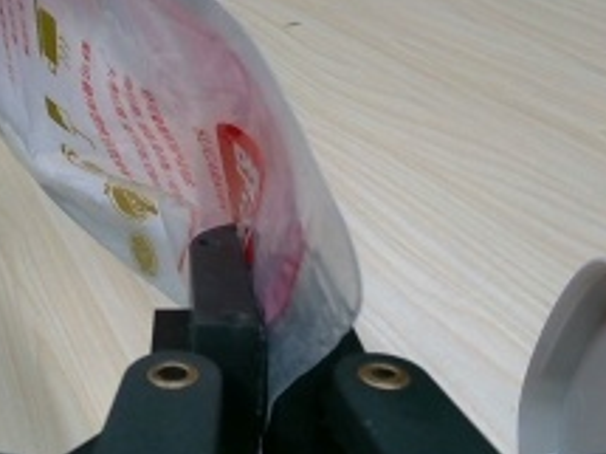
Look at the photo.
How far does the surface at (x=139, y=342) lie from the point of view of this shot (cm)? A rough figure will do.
It's about 32 cm away.
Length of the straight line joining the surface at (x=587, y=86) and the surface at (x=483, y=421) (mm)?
Close to 273 mm.
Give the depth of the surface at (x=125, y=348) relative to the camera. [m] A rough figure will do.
0.32 m.
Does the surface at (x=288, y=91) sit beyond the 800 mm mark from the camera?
no
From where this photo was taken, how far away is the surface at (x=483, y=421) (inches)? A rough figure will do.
Estimated at 11 in.
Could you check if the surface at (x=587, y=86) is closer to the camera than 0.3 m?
no
